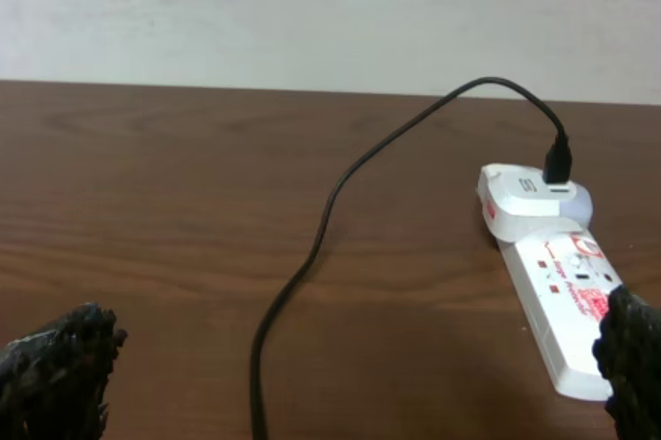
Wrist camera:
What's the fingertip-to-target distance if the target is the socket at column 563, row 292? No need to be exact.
roughly 25 cm
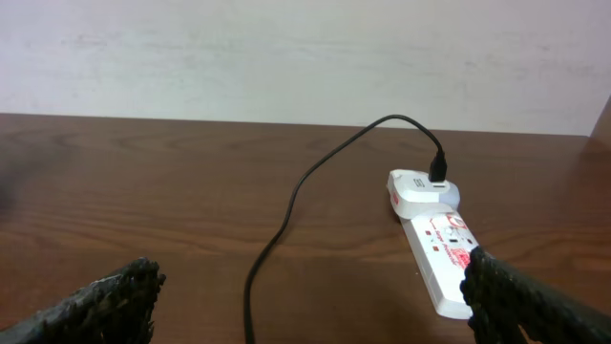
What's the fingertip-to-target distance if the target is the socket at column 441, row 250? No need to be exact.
roughly 25 cm
